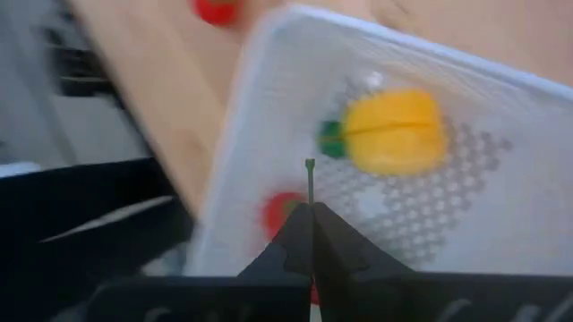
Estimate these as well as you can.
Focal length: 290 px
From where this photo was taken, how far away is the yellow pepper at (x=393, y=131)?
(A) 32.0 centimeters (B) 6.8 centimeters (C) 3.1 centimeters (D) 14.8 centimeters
D
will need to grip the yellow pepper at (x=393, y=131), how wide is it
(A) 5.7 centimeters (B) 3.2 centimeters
A
